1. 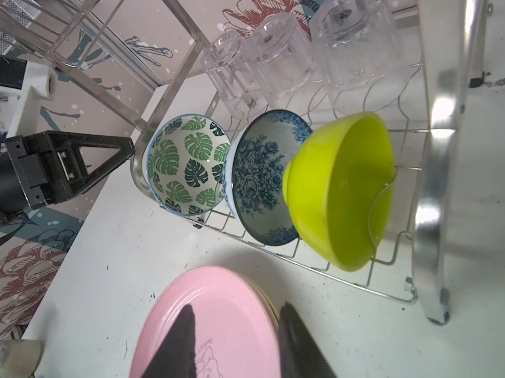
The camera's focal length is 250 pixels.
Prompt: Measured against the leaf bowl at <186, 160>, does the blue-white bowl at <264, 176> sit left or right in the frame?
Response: right

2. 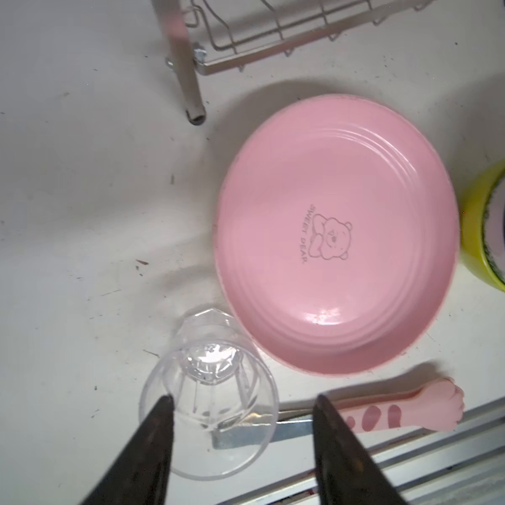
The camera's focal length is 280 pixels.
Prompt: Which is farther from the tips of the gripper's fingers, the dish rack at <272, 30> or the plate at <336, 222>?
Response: the dish rack

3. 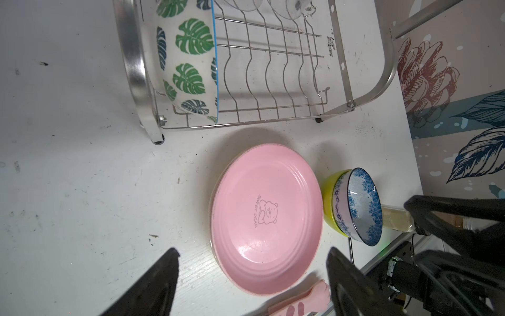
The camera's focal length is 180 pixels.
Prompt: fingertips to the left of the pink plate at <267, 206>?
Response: yes

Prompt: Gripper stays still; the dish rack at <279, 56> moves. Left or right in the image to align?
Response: left

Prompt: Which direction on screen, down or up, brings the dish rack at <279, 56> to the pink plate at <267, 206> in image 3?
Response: down

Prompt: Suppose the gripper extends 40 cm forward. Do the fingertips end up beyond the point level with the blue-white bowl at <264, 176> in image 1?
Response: yes

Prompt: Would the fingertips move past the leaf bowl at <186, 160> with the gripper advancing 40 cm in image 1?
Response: yes

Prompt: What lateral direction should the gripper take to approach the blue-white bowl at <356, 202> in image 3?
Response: right

